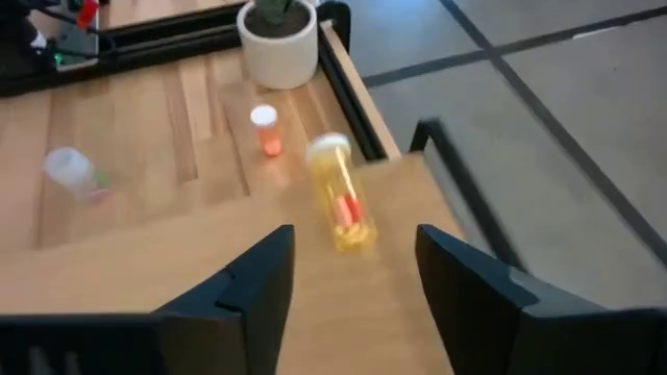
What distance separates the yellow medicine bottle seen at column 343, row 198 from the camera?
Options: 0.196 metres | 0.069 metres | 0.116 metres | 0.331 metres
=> 0.196 metres
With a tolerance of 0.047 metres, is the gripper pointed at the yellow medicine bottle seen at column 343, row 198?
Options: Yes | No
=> Yes
